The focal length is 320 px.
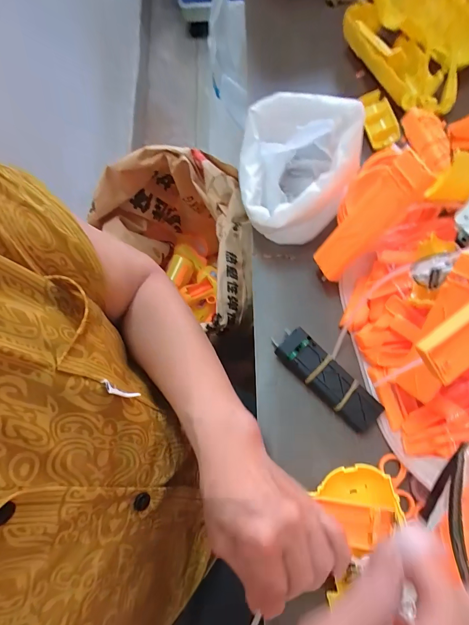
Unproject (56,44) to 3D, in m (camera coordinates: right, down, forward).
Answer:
(-0.422, -0.622, 1.013)

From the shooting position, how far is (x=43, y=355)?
17.9 centimetres

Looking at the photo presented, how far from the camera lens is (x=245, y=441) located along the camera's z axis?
0.218 metres

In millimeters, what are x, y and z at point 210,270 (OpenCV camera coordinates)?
(-48, -80, 823)

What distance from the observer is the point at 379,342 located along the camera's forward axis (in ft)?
0.910

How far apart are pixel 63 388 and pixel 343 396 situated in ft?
0.683

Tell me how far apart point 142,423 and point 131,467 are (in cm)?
3.1

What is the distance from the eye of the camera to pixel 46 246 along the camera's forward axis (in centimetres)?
22.7

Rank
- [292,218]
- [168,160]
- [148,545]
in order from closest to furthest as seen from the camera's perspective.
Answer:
[148,545] → [292,218] → [168,160]

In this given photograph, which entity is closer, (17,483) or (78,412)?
(17,483)

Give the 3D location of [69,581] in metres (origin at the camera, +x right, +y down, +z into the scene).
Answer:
(-0.089, 0.148, 0.154)

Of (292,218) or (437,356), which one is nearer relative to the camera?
(437,356)

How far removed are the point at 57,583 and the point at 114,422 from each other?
3.50 inches

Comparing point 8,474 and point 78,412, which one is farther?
point 78,412

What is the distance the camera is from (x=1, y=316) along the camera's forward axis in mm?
174

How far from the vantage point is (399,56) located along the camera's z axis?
1.333 feet

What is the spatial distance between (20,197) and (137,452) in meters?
0.172

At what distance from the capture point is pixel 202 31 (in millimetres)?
1500

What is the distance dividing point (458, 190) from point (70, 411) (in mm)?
319

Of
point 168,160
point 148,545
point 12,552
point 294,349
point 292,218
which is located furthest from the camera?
point 168,160

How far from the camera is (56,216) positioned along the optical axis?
239 mm

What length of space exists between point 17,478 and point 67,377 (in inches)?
2.16

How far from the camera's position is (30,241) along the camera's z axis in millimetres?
219
